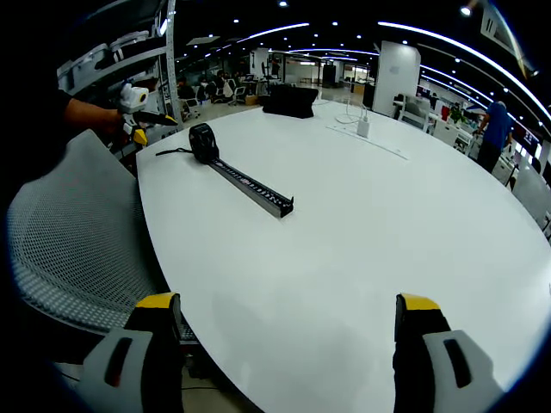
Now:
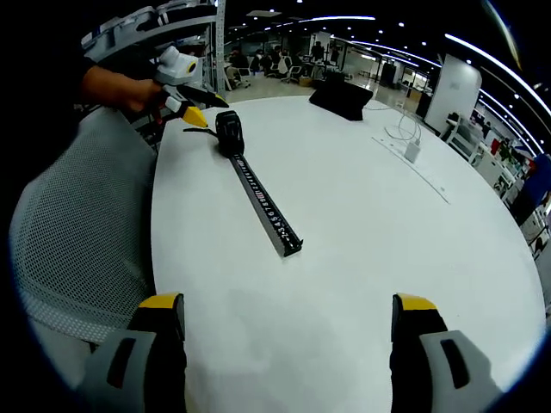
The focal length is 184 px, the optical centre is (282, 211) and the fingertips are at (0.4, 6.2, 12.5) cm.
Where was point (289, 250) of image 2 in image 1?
[284, 211]
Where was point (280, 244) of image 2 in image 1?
[275, 209]
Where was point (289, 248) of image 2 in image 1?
[283, 209]
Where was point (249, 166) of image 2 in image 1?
[227, 164]
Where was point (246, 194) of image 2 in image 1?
[231, 184]
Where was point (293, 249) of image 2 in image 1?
[287, 210]
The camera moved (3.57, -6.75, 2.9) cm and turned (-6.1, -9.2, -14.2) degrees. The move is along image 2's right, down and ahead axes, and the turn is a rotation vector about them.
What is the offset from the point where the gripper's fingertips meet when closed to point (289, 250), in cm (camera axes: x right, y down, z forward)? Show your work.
In image 1: (284, 211)
Lens distortion: small
Corrected for the turn = (284, 211) rotated by (6.1, 9.2, 14.2) degrees = (316, 196)
Disparity in y = 196 - 250 = -54 px
Pixels from centre = 196 - 211 = -15 px
Depth = (focal length · move down - pixels from centre · move ahead) / disparity = (184 · (-6.75) - (-15) · 2.9) / (-54) = (-1242 - (-43.5)) / (-54) = -1198.5 / (-54) = 22.2 cm
Right of the camera = (x - centre x) · depth / focal length = (289 - 282) · 22.2 / 184 = 0.8 cm
Down from the camera = (y - centre y) · depth / focal length = (250 - 211) · 22.2 / 184 = 4.7 cm
From the fingertips = (right, down, depth) - fingertips = (0.8, 4.7, 22.2) - (0.4, 6.2, 12.5) = (0.4, -1.5, 9.7) cm
Would the fingertips close on that exact spot? no
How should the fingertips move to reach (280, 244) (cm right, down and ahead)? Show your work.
In image 1: (275, 209)
Lens distortion: small
Corrected for the turn = (275, 209) rotated by (6.1, 9.2, 14.2) degrees = (308, 191)
Disparity in y = 191 - 244 = -53 px
Pixels from centre = 191 - 211 = -20 px
Depth = (focal length · move down - pixels from centre · move ahead) / disparity = (184 · (-6.75) - (-20) · 2.9) / (-53) = (-1242 - (-58)) / (-53) = -1184 / (-53) = 22.3 cm
Right of the camera = (x - centre x) · depth / focal length = (280 - 282) · 22.3 / 184 = -0.2 cm
Down from the camera = (y - centre y) · depth / focal length = (244 - 211) · 22.3 / 184 = 4.0 cm
From the fingertips = (right, down, depth) - fingertips = (-0.2, 4.0, 22.3) - (0.4, 6.2, 12.5) = (-0.6, -2.2, 9.8) cm
Would the fingertips close on that exact spot? no
